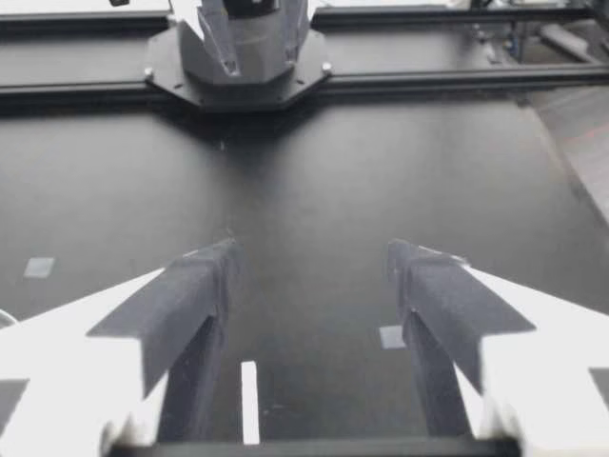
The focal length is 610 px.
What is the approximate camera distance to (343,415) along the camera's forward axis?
1.268 feet

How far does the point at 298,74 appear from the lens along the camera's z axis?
24.89 inches

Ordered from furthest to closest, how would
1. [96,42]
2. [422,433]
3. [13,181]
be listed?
[96,42], [13,181], [422,433]

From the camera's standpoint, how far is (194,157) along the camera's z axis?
55.8cm

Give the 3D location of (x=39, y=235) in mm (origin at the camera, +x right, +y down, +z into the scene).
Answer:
(-224, 8, 479)

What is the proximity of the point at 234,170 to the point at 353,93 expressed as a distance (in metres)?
0.175

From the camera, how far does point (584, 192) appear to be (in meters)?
0.552

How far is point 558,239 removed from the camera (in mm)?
505

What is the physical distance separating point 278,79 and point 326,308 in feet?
0.920

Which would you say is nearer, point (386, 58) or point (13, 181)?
point (13, 181)

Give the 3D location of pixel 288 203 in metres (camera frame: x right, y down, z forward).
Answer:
(-0.030, -0.019, 0.520)

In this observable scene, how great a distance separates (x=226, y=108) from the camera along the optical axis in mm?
590

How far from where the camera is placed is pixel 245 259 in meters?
0.474

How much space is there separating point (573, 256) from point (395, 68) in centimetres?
30.6

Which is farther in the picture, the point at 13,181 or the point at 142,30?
the point at 142,30

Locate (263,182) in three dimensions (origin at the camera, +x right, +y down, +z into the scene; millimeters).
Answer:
(-53, -38, 537)

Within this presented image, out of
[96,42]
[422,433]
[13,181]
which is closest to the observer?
[422,433]

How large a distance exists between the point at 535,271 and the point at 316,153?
221 millimetres

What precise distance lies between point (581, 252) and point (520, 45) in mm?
374

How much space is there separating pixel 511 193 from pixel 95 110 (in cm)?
40.8

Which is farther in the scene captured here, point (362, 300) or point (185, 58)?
point (185, 58)

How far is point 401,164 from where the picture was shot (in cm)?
56.4

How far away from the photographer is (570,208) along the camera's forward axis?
1.748ft
